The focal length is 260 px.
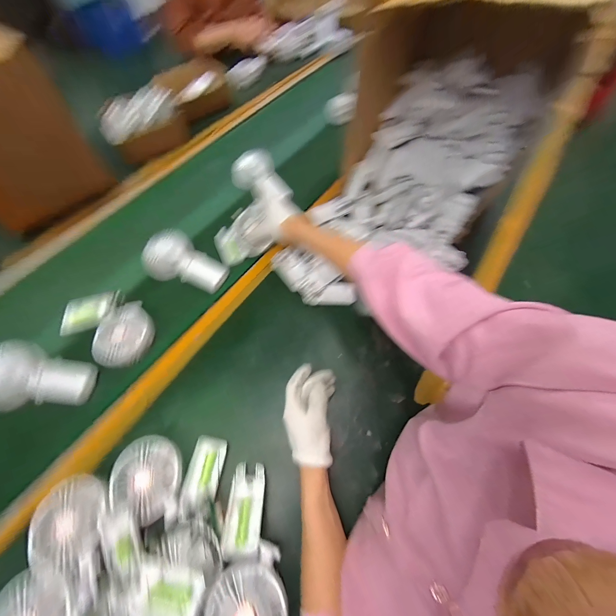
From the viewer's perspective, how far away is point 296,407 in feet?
1.227

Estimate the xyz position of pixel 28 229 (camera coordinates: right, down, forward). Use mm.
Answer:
(-652, -184, 614)

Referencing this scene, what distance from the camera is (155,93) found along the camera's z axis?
0.763m

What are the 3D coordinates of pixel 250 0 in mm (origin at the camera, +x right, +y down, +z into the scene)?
(-241, -1288, 1099)

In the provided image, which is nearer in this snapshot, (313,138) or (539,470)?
(539,470)

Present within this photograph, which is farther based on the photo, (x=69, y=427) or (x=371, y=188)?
(x=371, y=188)

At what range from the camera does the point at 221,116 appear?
817mm

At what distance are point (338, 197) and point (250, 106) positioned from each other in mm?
492

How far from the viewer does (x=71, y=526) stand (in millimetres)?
327

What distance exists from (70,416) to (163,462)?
0.754 ft

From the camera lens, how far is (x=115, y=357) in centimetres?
45.4

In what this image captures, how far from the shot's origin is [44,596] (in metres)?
0.298

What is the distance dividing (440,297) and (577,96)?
0.980 meters

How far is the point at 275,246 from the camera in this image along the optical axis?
0.534 meters

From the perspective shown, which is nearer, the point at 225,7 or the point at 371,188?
the point at 371,188

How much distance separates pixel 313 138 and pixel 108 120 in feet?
1.897

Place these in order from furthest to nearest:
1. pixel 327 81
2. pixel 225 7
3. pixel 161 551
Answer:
1. pixel 225 7
2. pixel 327 81
3. pixel 161 551

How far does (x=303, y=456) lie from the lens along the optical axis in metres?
0.350

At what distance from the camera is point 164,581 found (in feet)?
0.970

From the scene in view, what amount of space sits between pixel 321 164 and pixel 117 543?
92.3 cm

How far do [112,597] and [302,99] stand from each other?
3.566ft

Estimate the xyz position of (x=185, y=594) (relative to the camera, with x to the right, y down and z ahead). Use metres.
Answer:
(-0.136, 0.319, 0.293)

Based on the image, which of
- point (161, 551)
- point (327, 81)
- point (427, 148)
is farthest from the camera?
point (327, 81)
